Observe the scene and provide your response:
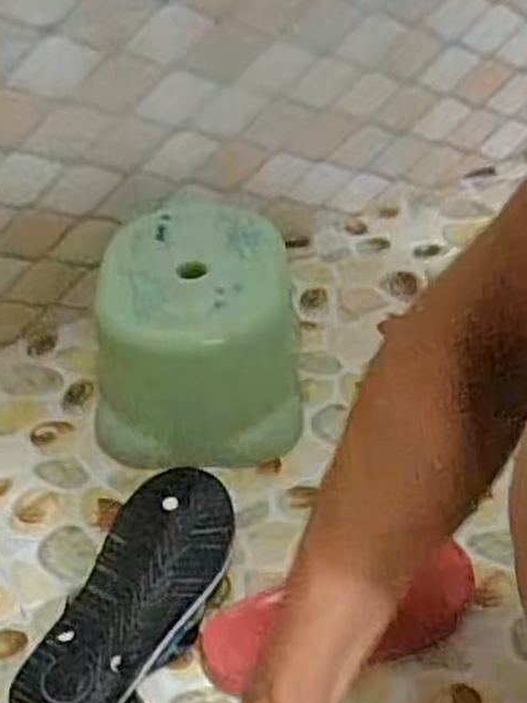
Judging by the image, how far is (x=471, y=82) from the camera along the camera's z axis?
44.71 inches

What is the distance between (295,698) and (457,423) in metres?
0.15

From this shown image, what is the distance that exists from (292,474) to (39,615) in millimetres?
270

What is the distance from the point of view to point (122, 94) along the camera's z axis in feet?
2.92

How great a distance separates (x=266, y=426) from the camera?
803 millimetres

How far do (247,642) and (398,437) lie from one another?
0.985 feet

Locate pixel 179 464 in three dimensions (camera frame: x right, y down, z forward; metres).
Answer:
(-0.079, 0.108, 0.783)

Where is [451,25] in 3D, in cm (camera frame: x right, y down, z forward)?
(21.1, -35.4, 106.7)

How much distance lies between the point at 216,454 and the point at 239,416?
0.138 feet

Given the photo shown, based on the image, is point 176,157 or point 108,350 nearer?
point 108,350

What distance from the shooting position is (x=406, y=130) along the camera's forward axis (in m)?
1.12

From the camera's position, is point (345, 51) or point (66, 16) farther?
point (345, 51)

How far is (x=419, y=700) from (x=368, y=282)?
55.5 centimetres

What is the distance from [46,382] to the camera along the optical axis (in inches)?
35.89

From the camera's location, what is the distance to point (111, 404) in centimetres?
82.3

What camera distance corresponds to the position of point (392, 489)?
396mm

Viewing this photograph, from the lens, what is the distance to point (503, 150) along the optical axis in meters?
1.22

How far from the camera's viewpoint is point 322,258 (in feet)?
3.52

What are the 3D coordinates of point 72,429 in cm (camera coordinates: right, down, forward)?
(-19.6, 8.3, 85.7)

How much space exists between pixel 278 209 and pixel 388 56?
0.653 feet
